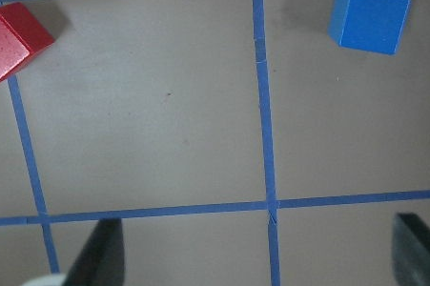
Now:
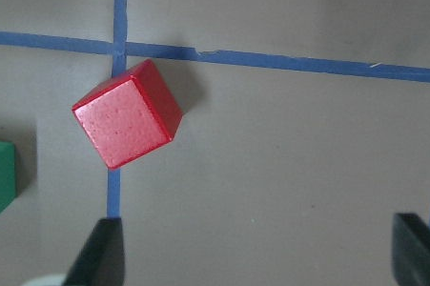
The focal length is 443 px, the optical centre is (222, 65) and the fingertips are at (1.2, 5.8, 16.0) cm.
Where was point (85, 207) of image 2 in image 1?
[0, 126]
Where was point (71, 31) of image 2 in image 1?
out of view
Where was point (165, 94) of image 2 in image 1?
[33, 24]
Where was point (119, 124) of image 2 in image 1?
out of view
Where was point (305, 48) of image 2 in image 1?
out of view
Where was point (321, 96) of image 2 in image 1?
[153, 6]
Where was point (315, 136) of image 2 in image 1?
[156, 38]
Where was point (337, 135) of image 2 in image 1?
[171, 34]
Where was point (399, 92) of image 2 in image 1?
out of view
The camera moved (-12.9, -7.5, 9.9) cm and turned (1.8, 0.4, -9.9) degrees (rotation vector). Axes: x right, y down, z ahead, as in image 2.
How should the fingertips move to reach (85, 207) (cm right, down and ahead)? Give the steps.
Match in image 1: (0, 126)
Lens distortion: small
Corrected for the turn = (0, 126) rotated by (-1.8, -0.4, 9.9) degrees = (-13, 101)
Disparity in y = 101 - 207 = -106 px
Pixels from centre = 101 - 65 = 36 px
Depth = (focal length × move down - pixels from centre × move ahead) / disparity = (443 × (-7.5) - 36 × 9.9) / (-106) = (-3322.5 - 356.4) / (-106) = -3678.9 / (-106) = 34.7 cm
Right of the camera = (x - centre x) × depth / focal length = (85 - 222) × 34.7 / 443 = -10.7 cm
Down from the camera = (y - centre y) × depth / focal length = (207 - 65) × 34.7 / 443 = 11.1 cm
Offset = (right, down, depth) - fingertips = (-10.7, 11.1, 34.7) - (1.2, 5.8, 16.0) = (-11.9, 5.3, 18.7) cm
Between the fingers? no
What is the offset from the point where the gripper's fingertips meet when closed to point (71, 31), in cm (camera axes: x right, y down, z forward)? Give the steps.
Match in image 1: out of view, so can't triangulate
Depth by eye ≈ 31.9 cm
Right of the camera = (x - centre x) × depth / focal length = (71 - 222) × 31.9 / 443 = -10.9 cm
Down from the camera = (y - centre y) × depth / focal length = (31 - 65) × 31.9 / 443 = -2.4 cm
Offset = (right, down, depth) - fingertips = (-10.9, -2.4, 31.9) - (1.2, 5.8, 16.0) = (-12.1, -8.2, 15.9) cm
Between the fingers? no
